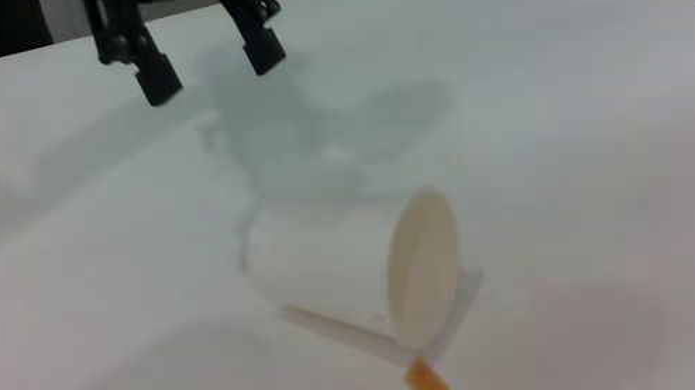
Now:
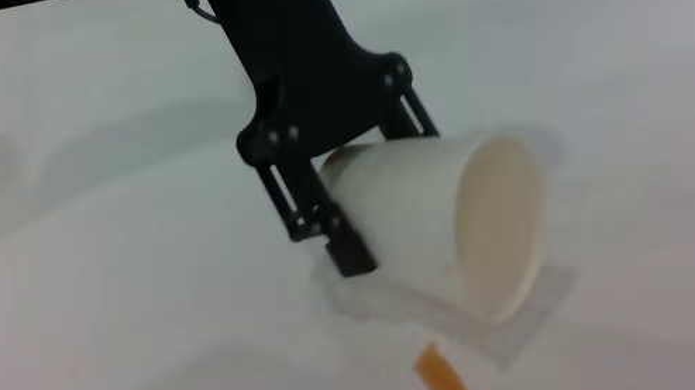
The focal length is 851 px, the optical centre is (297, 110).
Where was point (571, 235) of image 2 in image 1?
[549, 249]
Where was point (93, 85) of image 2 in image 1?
[87, 127]
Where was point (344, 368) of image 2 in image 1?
[339, 384]
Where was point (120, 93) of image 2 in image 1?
[113, 134]
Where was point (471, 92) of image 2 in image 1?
[450, 118]
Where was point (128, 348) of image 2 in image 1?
[132, 376]
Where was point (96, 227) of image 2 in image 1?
[95, 263]
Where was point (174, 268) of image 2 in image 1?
[172, 298]
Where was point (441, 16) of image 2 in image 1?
[419, 47]
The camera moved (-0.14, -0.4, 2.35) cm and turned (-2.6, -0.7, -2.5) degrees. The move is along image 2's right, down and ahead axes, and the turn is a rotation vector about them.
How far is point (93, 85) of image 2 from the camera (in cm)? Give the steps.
Same point in image 1: (87, 127)
Lens distortion: small
Without the rotation = (87, 127) rotated by (2.6, 0.7, 2.5) degrees = (98, 79)
Shift in y = 79 − 85 = -6 px, too small to triangulate
Depth ≈ 60.1 cm
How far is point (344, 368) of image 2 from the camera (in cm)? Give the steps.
Same point in image 1: (339, 384)
Lens distortion: small
Without the rotation = (339, 384) rotated by (2.6, 0.7, 2.5) degrees = (338, 344)
Shift in y = 344 − 368 = -24 px
Pixels from centre = 344 − 110 = 234 px
Depth = (focal length × move down − pixels from centre × move ahead) / shift = (851 × (-0.4) − 234 × 2.35) / (-24) = (-340.4 − 549.9) / (-24) = -890.3 / (-24) = 37.1 cm
